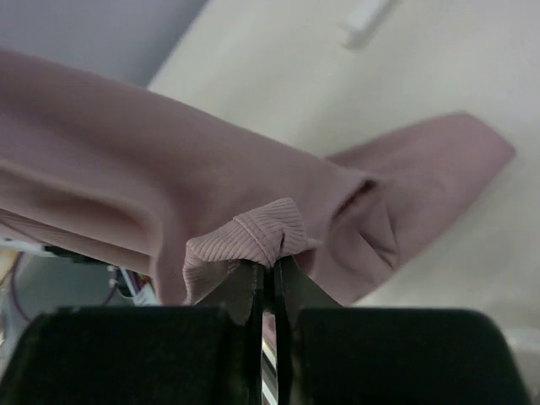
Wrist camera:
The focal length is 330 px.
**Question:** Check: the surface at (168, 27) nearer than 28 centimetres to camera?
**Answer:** No

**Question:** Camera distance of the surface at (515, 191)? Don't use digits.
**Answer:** Thirty centimetres

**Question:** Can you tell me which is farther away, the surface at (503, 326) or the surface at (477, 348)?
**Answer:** The surface at (503, 326)

